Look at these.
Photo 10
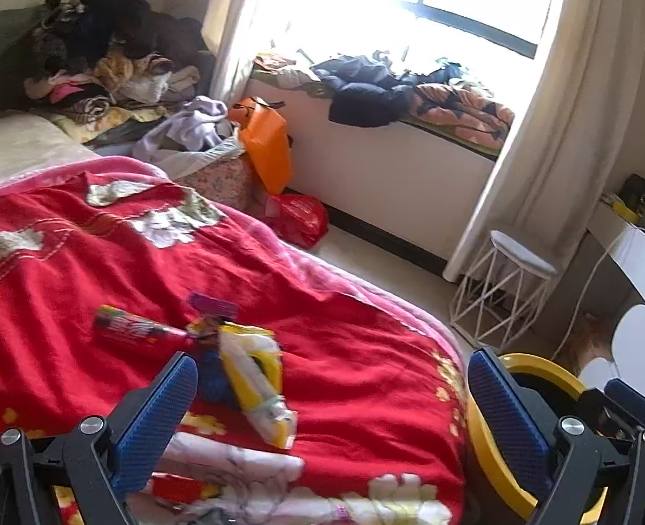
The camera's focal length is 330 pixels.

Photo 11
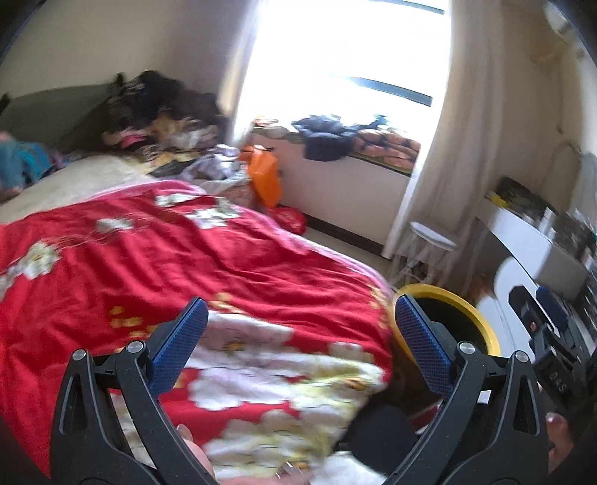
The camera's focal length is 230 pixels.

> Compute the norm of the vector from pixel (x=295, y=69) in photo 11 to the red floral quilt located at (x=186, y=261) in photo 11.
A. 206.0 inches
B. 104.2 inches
B
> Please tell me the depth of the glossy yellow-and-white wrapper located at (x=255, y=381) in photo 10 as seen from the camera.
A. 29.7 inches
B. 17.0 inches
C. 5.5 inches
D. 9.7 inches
D
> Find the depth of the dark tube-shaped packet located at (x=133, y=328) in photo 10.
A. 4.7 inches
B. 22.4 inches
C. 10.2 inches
C
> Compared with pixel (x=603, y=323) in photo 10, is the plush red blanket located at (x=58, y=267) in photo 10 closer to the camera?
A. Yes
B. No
A
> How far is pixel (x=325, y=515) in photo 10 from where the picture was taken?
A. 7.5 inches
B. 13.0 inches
A
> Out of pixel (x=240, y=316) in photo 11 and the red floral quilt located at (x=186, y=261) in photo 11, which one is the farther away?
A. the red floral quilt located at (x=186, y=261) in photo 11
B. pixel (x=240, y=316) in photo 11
A
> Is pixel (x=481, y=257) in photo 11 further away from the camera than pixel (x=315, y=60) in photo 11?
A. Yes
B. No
B
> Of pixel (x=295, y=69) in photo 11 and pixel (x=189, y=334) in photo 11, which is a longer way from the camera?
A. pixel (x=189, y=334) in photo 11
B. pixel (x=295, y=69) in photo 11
B
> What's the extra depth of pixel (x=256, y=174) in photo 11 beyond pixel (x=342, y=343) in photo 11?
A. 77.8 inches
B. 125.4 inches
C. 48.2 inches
C
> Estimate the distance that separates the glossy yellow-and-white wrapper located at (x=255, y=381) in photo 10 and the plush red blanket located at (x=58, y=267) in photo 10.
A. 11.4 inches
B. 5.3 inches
A
